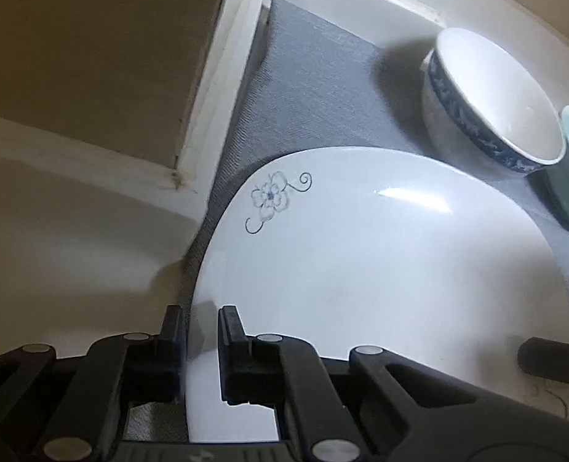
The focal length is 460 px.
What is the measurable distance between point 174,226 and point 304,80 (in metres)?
0.149

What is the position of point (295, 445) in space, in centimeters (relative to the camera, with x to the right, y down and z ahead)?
(0.3, 3.3, 6.6)

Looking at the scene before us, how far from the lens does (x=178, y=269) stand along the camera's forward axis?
0.191 m

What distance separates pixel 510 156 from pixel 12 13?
0.268 metres

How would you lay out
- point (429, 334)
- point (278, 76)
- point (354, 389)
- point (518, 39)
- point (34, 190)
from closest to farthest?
point (354, 389) → point (34, 190) → point (429, 334) → point (278, 76) → point (518, 39)

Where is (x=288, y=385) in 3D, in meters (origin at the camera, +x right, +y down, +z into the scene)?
(0.001, 0.029, 0.084)

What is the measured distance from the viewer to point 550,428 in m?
0.064

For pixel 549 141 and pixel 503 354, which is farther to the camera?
pixel 549 141

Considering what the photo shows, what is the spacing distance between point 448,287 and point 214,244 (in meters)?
0.137

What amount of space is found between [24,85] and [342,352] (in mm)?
165

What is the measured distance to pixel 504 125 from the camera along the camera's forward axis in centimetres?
32.7

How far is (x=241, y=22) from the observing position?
22.6cm

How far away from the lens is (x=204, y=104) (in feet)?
0.610

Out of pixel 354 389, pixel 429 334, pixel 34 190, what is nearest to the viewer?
pixel 354 389

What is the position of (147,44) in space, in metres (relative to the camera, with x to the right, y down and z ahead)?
(-0.036, -0.051, 0.113)

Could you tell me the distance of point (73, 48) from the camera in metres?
0.115

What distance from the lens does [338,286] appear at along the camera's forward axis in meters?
0.208

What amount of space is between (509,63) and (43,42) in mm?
332

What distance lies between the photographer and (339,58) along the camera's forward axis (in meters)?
0.306

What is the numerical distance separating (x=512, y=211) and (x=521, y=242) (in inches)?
0.77

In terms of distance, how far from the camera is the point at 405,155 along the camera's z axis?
23.2 cm

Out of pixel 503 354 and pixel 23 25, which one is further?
pixel 503 354

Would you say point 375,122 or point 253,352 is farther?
point 375,122
